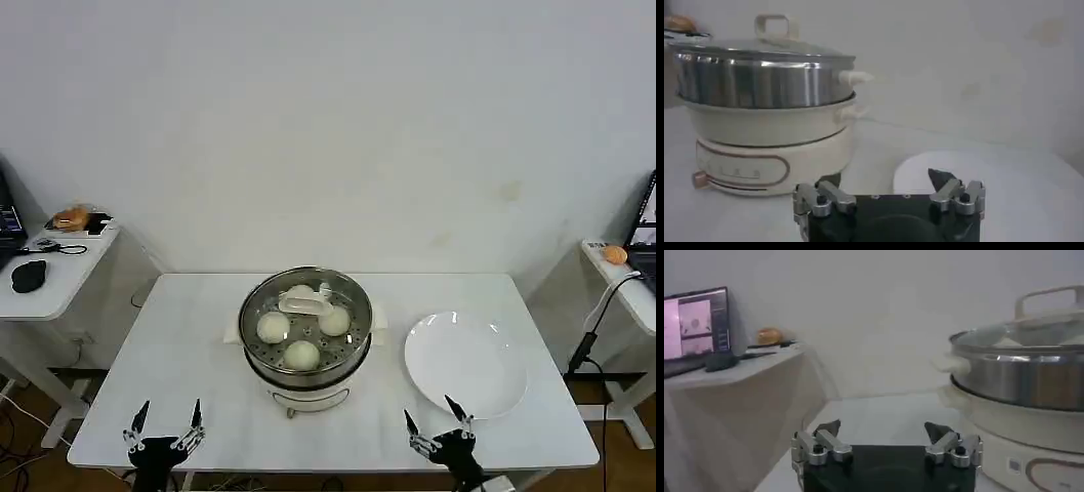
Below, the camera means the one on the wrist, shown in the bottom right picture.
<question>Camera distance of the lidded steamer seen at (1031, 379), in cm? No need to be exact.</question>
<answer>Around 25 cm.</answer>
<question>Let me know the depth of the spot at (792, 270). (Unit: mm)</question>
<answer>Around 722 mm.</answer>
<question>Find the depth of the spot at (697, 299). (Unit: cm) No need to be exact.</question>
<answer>Around 77 cm.</answer>
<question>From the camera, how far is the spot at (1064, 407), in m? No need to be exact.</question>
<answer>Around 0.23 m.</answer>
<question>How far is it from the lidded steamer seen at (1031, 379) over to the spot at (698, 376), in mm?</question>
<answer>Around 651 mm.</answer>
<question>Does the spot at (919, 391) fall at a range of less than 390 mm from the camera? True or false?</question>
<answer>False.</answer>
